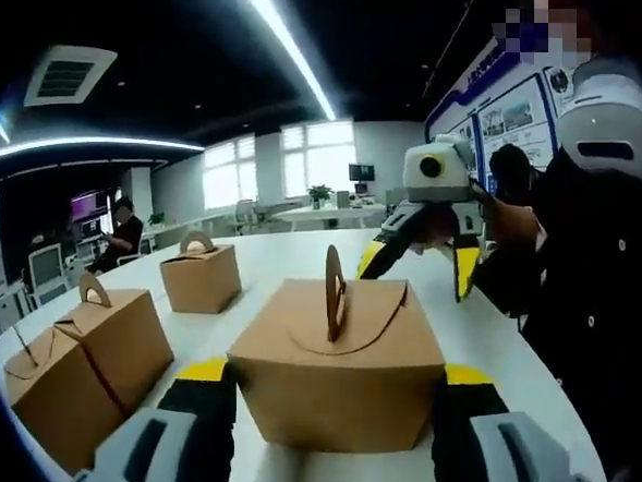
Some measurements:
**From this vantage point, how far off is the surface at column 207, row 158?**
16.2ft

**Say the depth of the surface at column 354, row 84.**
9.9ft

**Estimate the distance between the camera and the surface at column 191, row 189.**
16.6ft

